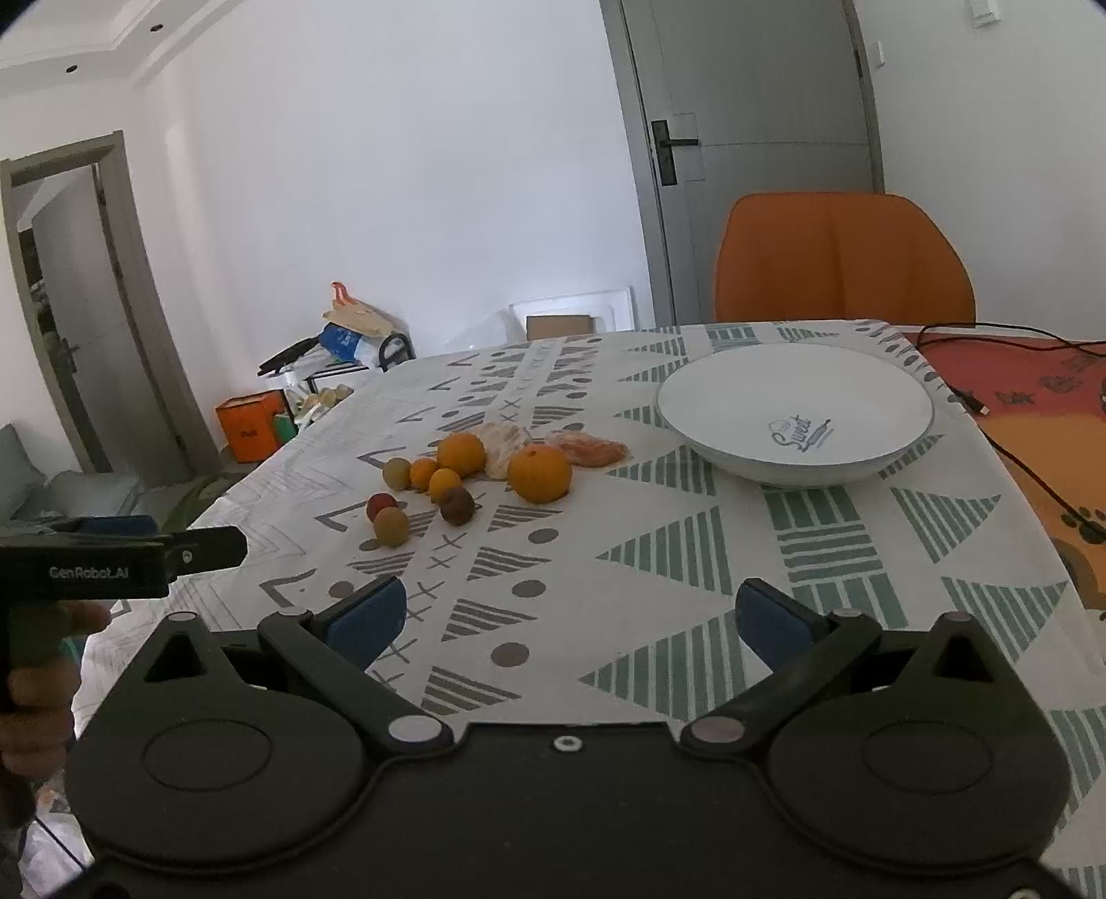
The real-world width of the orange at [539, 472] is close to 1.7in.
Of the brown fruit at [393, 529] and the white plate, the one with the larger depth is the white plate.
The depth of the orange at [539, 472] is 13.6in.
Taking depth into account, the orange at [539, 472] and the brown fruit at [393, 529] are 4.3in apart.
